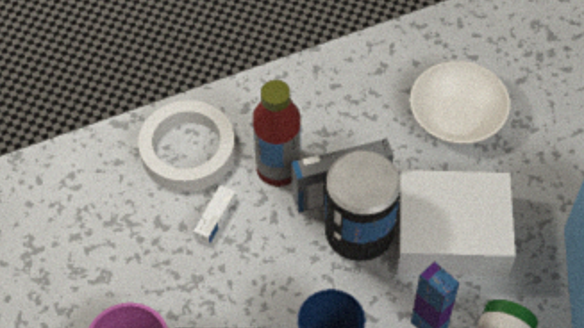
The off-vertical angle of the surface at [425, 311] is 0°.
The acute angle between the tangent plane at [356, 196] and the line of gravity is 89°.
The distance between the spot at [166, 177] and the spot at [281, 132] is 14.9 cm.
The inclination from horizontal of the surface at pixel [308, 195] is 90°.
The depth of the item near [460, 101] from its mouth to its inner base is 2.6 cm.
